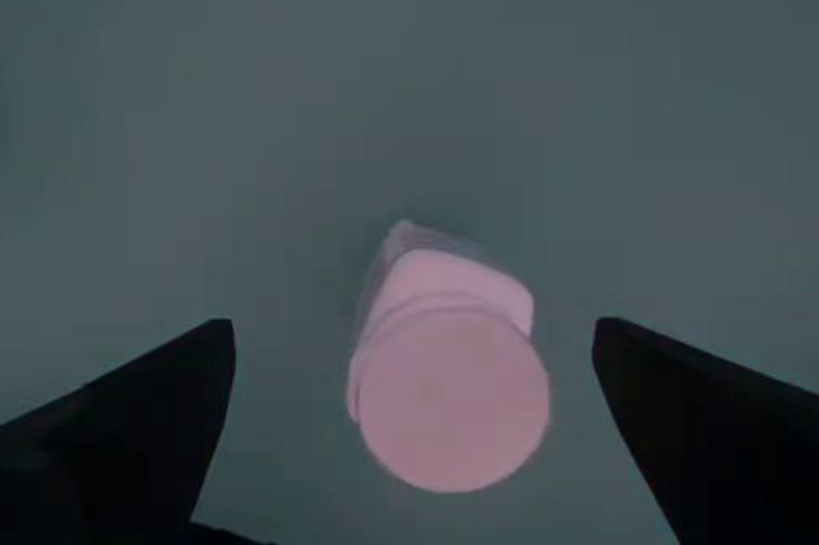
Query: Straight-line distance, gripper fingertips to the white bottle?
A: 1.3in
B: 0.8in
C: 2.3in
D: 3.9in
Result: B: 0.8in
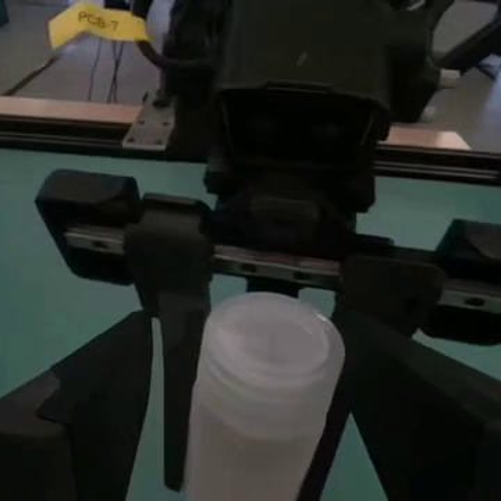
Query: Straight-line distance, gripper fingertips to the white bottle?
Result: 0.7in
